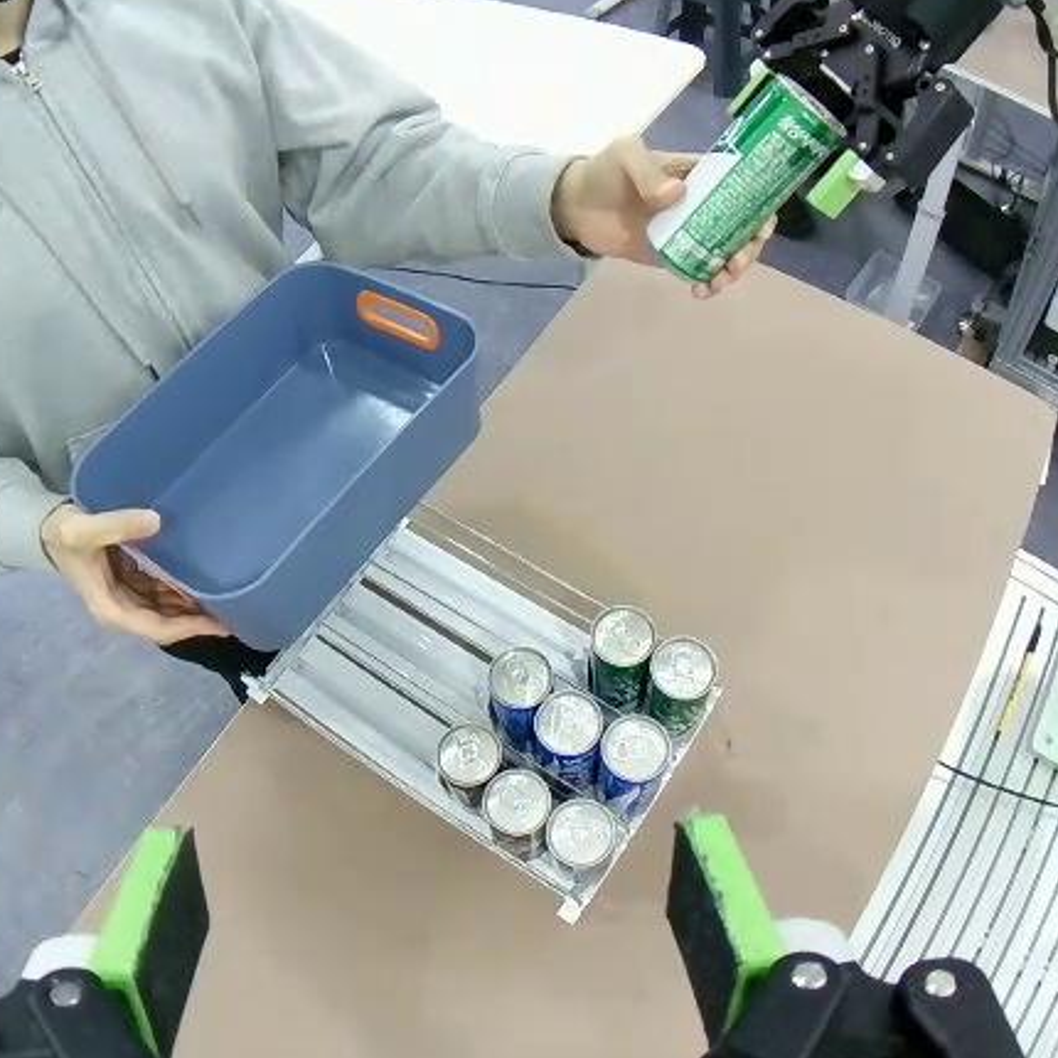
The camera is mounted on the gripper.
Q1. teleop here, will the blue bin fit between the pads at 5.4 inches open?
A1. no

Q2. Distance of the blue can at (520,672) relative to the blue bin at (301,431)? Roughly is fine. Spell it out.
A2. ten inches

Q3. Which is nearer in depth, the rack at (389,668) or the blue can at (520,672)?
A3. the blue can

